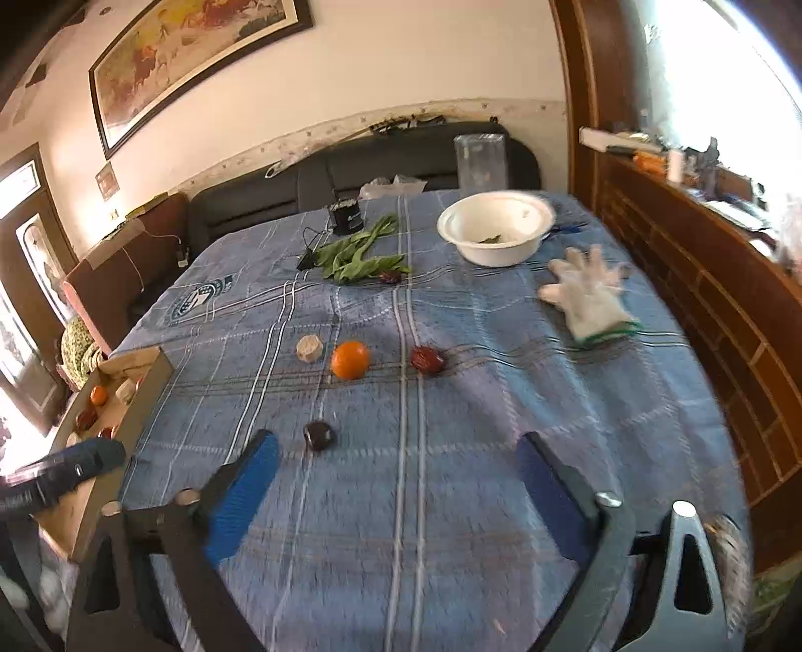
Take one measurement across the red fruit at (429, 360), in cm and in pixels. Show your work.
Physical span ≈ 3.2 cm
Opposite edges: (409, 360), (446, 360)
Span in the image = 446 - 409 = 37 px
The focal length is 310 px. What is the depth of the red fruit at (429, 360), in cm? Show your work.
Depth = focal length * physical span / span in the image = 310 * 3.2 / 37 = 26.8 cm
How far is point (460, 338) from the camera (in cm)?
26.5
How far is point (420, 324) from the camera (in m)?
0.291
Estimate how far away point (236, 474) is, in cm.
7.8
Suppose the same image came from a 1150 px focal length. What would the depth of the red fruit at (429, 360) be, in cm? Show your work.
Depth = focal length * physical span / span in the image = 1150 * 3.2 / 37 = 99.5 cm
